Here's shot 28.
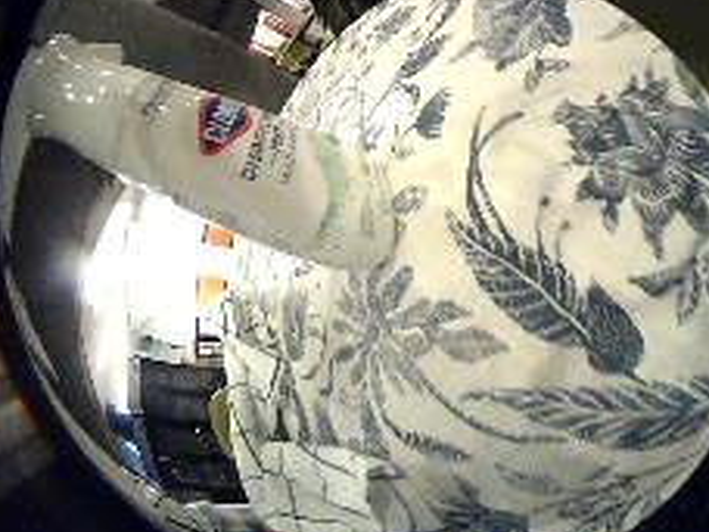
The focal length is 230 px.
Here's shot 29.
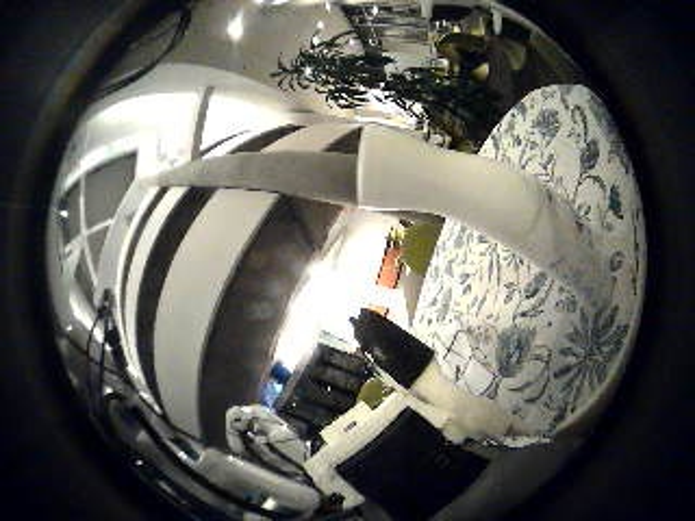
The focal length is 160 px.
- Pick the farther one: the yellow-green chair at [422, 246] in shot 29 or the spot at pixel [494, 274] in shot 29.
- Probably the yellow-green chair at [422, 246] in shot 29.
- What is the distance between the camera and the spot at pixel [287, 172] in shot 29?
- 1.689 meters from the camera.
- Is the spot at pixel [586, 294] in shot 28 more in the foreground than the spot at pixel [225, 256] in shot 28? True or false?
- True.
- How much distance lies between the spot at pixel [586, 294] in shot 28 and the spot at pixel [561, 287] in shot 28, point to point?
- Somewhere around 0.010 meters.
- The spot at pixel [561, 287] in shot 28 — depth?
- The camera is 0.068 meters from the spot at pixel [561, 287] in shot 28.
